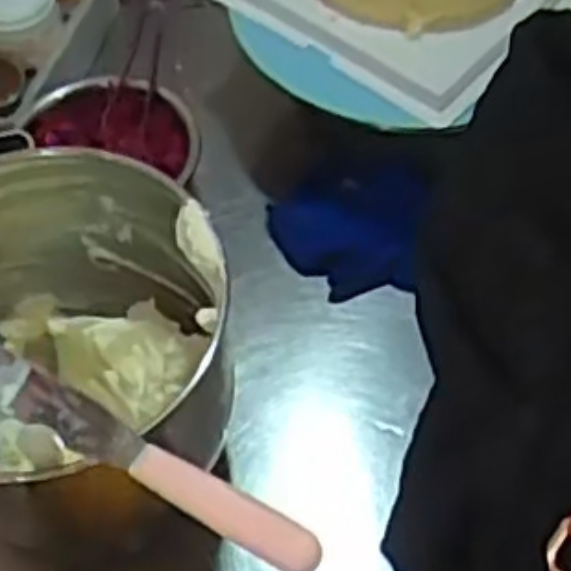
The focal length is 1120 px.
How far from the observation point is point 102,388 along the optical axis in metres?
0.813

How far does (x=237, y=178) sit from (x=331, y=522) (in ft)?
1.059

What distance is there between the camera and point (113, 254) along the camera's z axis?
82.0cm

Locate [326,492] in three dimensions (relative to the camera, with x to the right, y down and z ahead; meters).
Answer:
(0.029, 0.151, 0.824)

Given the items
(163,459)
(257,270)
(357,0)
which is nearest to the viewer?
(163,459)

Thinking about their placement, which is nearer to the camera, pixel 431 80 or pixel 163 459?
pixel 163 459

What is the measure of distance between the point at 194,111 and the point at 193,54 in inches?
5.41

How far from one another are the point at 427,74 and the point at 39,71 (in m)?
0.346

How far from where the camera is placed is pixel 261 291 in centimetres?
91.3

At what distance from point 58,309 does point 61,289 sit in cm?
1.6

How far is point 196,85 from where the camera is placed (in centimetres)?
103.9

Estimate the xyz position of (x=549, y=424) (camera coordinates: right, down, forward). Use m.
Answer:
(0.064, 0.034, 0.275)

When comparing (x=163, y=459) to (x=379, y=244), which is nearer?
(x=163, y=459)

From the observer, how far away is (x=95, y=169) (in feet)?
2.422

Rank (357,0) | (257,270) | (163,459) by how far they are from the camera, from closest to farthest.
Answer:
(163,459) → (357,0) → (257,270)

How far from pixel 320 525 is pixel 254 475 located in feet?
0.197

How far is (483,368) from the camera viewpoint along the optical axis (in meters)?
0.295

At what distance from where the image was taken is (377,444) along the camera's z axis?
0.841 m

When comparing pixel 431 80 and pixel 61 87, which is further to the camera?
pixel 61 87

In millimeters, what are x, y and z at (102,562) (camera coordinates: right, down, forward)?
(-134, 203, 820)

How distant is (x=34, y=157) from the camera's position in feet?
2.380

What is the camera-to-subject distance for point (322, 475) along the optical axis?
0.828 metres

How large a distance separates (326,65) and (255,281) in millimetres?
184
